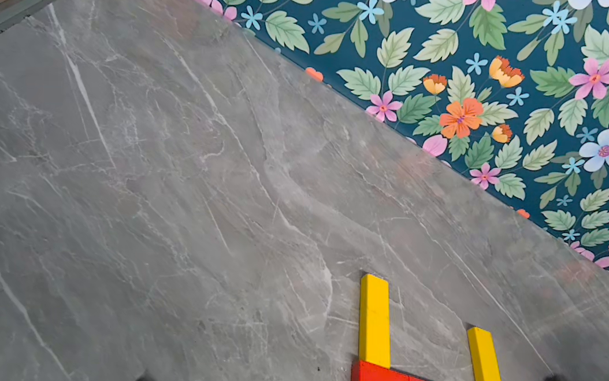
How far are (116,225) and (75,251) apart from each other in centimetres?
3.4

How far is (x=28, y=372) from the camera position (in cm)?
27.7

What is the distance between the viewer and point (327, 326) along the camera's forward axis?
38.6 cm

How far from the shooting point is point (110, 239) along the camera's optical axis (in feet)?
1.123

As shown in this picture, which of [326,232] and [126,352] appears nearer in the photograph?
[126,352]

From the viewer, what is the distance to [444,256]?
52.3 cm

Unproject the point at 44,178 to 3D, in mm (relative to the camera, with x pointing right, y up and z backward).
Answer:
(-204, 10, -346)

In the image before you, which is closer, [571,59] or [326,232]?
[326,232]

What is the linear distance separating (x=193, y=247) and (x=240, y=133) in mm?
150

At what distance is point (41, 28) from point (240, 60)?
210 millimetres

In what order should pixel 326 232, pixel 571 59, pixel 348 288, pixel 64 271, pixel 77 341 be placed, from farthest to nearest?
pixel 571 59 > pixel 326 232 > pixel 348 288 > pixel 64 271 > pixel 77 341

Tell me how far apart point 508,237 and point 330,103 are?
0.375 metres

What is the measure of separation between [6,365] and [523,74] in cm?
64.5

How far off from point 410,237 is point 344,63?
0.273 metres

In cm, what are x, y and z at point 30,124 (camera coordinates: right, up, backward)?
(-22.7, 5.4, -36.5)

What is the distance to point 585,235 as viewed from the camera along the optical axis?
71.2 centimetres

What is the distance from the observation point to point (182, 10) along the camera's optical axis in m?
0.546

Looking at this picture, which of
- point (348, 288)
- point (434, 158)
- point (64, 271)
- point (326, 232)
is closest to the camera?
point (64, 271)

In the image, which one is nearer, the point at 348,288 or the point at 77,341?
the point at 77,341

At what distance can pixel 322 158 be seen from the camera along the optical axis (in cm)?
51.5

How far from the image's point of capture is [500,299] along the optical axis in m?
0.531

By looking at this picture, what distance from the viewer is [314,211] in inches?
17.97

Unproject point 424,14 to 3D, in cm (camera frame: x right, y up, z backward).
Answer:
(17.3, 23.6, -52.9)
